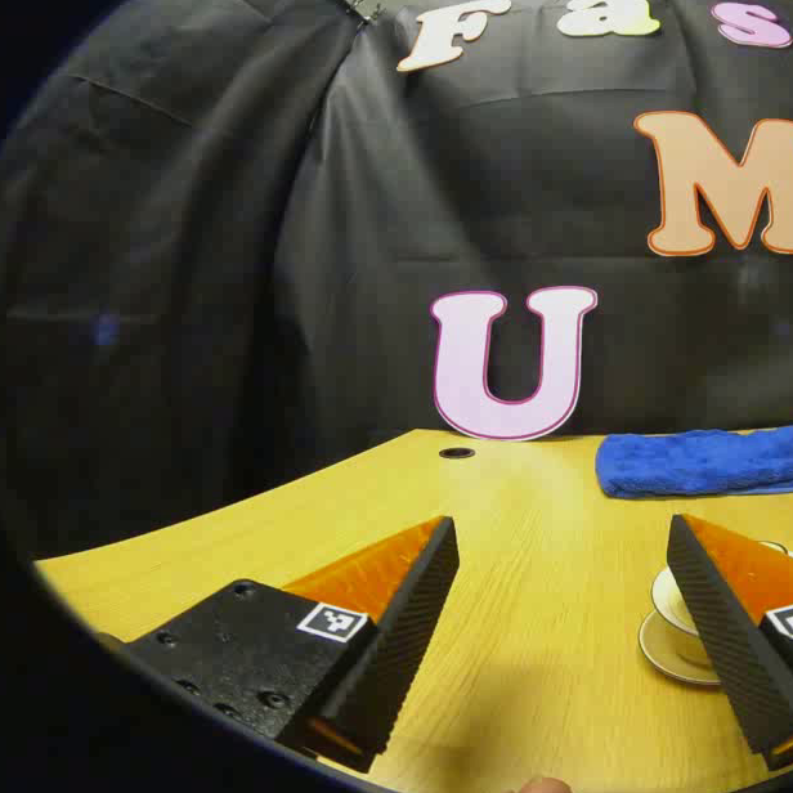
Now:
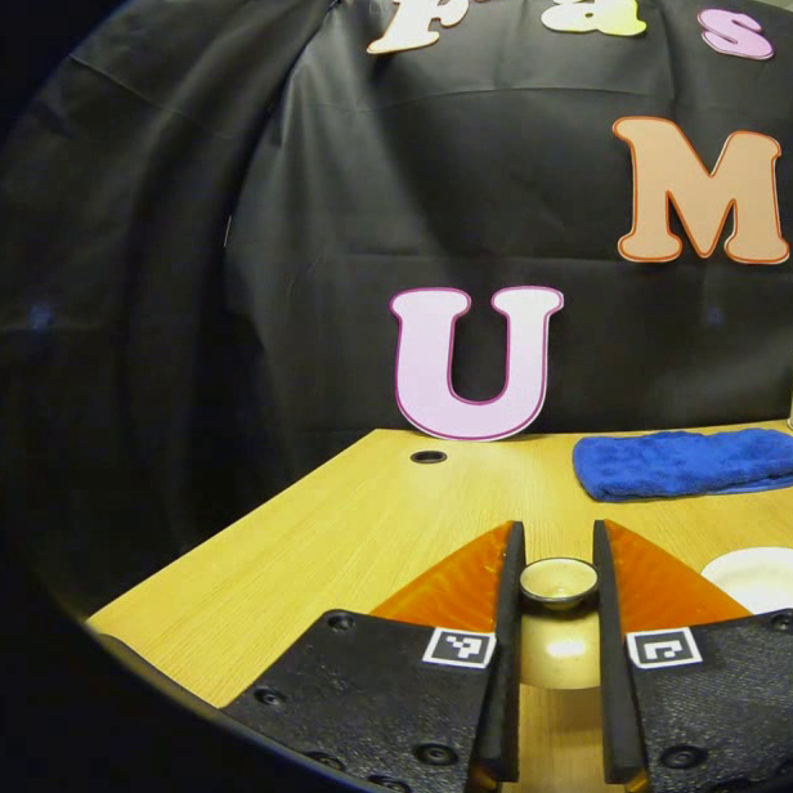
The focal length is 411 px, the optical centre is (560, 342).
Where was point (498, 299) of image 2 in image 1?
[533, 300]
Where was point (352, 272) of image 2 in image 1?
[394, 279]
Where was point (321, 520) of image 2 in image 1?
[328, 500]
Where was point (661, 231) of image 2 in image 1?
[691, 223]
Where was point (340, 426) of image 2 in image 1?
[380, 426]
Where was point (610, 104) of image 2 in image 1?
[633, 103]
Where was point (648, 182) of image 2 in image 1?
[674, 175]
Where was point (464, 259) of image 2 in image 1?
[500, 262]
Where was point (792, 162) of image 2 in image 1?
out of view
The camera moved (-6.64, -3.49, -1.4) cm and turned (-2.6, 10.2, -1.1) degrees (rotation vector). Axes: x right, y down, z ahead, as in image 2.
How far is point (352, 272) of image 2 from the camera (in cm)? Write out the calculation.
Same point in image 1: (394, 279)
Lens distortion: too large to triangulate
Depth ≈ 71.0 cm
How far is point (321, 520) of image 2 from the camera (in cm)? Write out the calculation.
Same point in image 1: (328, 500)
Lens distortion: too large to triangulate
Depth ≈ 32.3 cm
